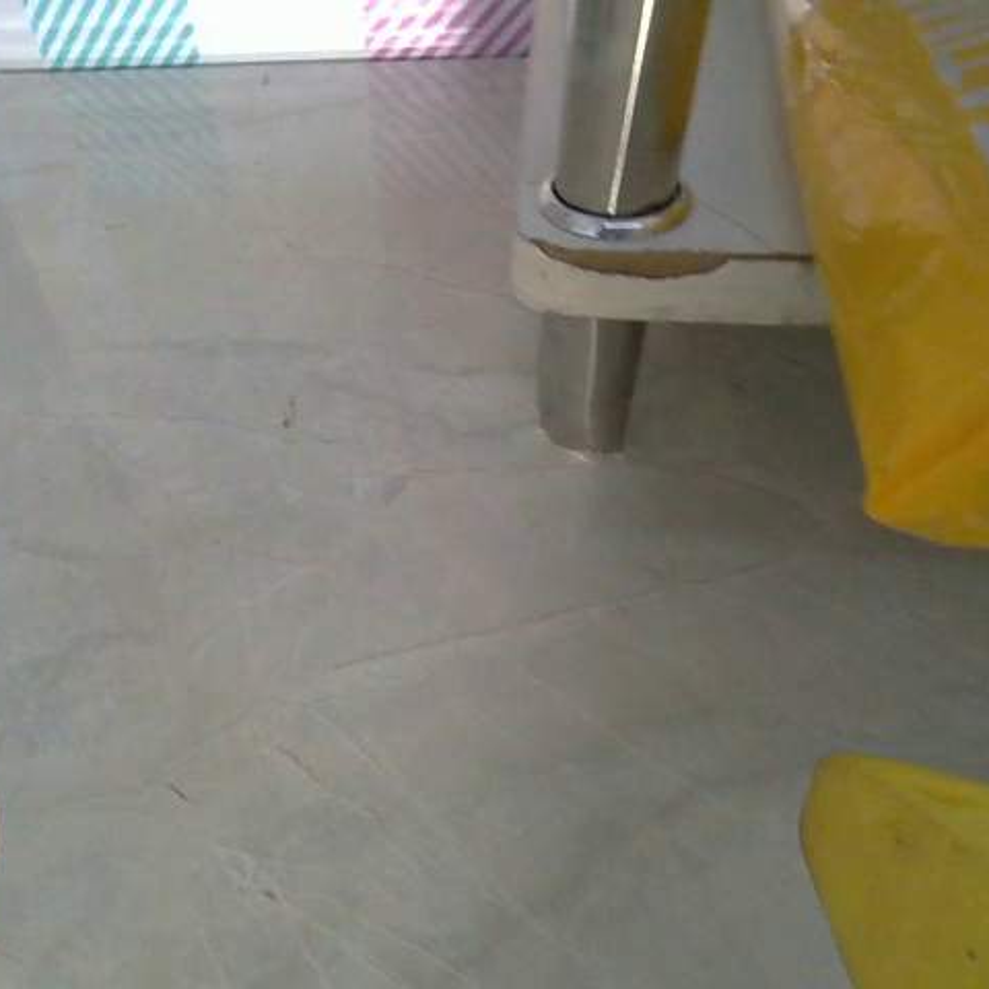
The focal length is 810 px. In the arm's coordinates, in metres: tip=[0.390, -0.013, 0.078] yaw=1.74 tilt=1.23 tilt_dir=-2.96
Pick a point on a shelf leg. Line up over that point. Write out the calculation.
Shelf leg: at (608, 209)
Going straight down, the gripper lands at: (413, 956)
Gap right in the picture ≈ 0.044 m
Gap up in the picture ≈ 0.113 m
Picture right, in the arm's axes = (cos(yaw), sin(yaw)) = (cos(1.74), sin(1.74)) = (-0.168, 0.986)
Picture up, in the arm's axes = (-sin(yaw), cos(yaw)) = (-0.986, -0.168)
Move = gap right · picture right + gap up · picture up = 0.044 · (-0.168, 0.986) + 0.113 · (-0.986, -0.168) = (-0.119, 0.024) m
New position = tip + move = (0.390, -0.013) + (-0.119, 0.024) = (0.271, 0.011) m
Length of the move = √((-0.119)² + 0.024²) = 0.121 m
Lined up to begin with (within 0.02 m)? 0.121 ≥ 0.02, so no
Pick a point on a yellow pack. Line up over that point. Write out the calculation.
Yellow pack: at (938, 268)
Going straight down, the gripper lands at: (413, 956)
Gap right in the picture ≈ 0.075 m
Gap up in the picture ≈ 0.057 m
Picture right, in the arm's axes = (cos(yaw), sin(yaw)) = (cos(1.74), sin(1.74)) = (-0.168, 0.986)
Picture up, in the arm's axes = (-sin(yaw), cos(yaw)) = (-0.986, -0.168)
Move = gap right · picture right + gap up · picture up = 0.075 · (-0.168, 0.986) + 0.057 · (-0.986, -0.168) = (-0.069, 0.064) m
New position = tip + move = (0.390, -0.013) + (-0.069, 0.064) = (0.321, 0.051) m
Length of the move = √((-0.069)² + 0.064²) = 0.094 m
Lined up to begin with (within 0.02 m)? 0.094 ≥ 0.02, so no
